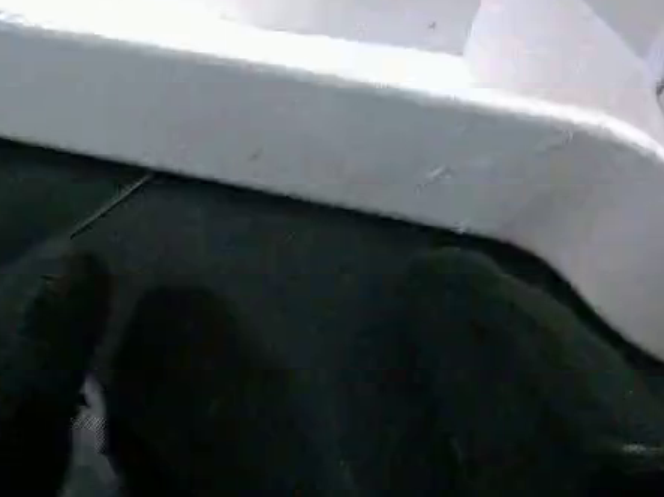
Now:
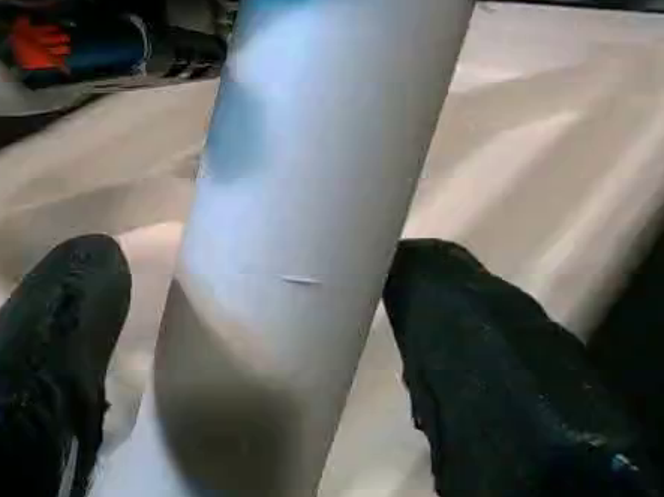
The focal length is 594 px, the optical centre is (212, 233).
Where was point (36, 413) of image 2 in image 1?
on the gripper
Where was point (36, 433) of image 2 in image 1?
on the gripper
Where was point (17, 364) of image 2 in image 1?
on the gripper
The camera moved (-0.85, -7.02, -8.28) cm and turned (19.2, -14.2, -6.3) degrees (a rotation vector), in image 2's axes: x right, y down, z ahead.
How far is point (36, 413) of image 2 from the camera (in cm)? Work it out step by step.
Match in image 1: it moves with the camera, so can't triangulate
Depth by eye ≈ 6.8 cm
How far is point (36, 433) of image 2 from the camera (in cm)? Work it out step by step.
Match in image 1: it moves with the camera, so can't triangulate
Depth by eye ≈ 6.8 cm
